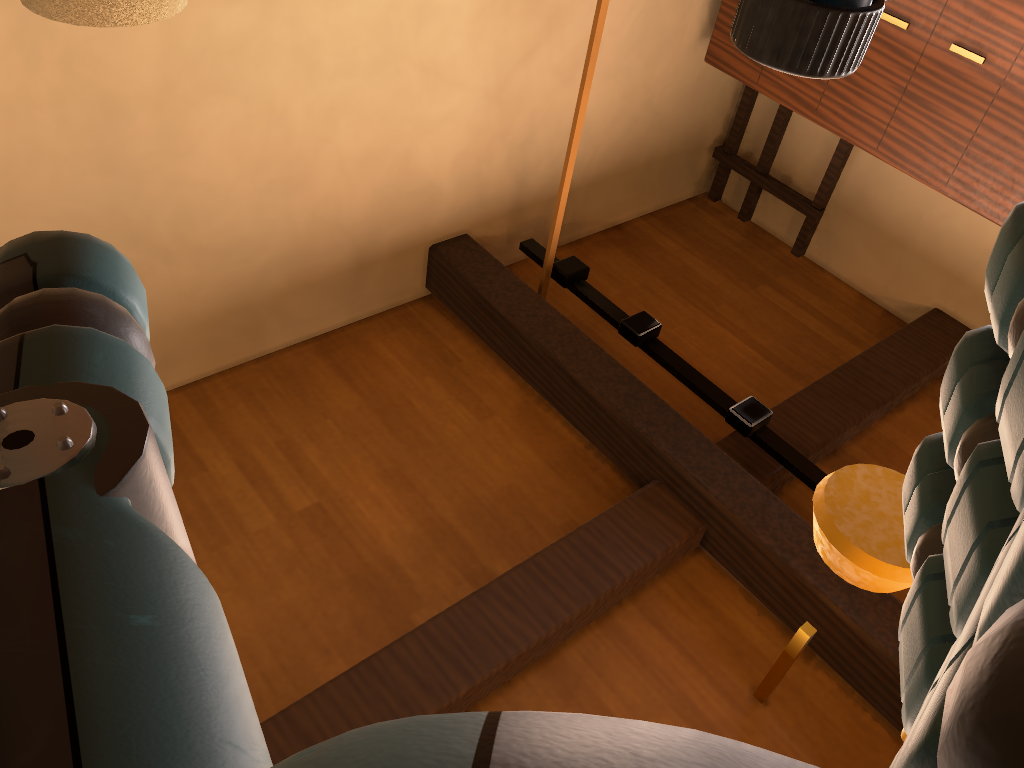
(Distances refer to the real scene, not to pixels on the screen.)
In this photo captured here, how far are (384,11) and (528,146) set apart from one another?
55.57 inches

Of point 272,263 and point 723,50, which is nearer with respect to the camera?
point 272,263

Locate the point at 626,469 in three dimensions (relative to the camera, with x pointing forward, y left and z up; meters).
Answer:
(4.422, -0.586, -0.438)

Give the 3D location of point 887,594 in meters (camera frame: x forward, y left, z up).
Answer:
(3.740, -1.626, -0.912)

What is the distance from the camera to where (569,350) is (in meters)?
4.61

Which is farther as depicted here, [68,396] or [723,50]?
[723,50]

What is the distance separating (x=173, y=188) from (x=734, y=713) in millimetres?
3323

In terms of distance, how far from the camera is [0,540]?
0.327 ft

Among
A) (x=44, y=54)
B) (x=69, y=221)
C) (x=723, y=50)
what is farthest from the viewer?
(x=723, y=50)

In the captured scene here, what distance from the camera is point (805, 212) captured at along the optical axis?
19.461 feet

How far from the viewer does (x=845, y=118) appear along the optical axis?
488.8cm

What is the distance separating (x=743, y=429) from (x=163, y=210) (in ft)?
9.69

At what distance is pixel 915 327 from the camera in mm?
5509

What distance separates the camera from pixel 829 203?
604.6 cm

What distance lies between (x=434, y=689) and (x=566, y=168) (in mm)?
2733

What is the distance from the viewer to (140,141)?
3582mm

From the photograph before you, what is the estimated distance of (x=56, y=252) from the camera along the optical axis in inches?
6.31

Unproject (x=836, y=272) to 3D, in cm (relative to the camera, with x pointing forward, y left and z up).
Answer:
(620.1, -233.0, 80.1)

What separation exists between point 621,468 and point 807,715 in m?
1.43

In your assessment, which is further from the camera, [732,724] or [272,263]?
[272,263]

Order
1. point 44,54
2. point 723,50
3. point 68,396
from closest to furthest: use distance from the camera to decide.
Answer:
point 68,396 < point 44,54 < point 723,50

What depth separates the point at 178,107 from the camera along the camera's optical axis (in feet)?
11.80

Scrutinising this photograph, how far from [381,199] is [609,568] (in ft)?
7.52
